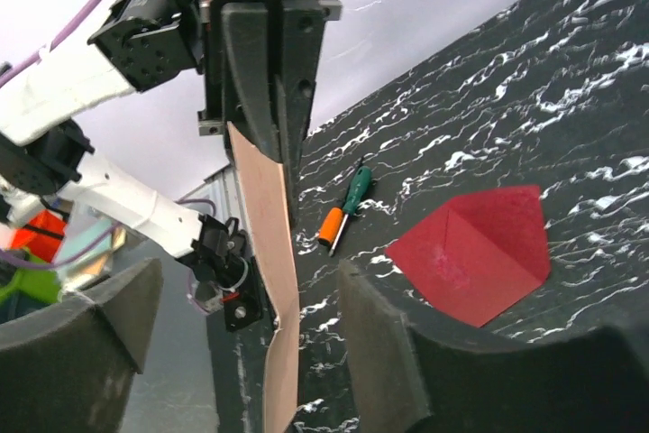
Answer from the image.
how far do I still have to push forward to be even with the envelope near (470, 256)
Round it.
20cm

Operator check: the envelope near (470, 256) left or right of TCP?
right

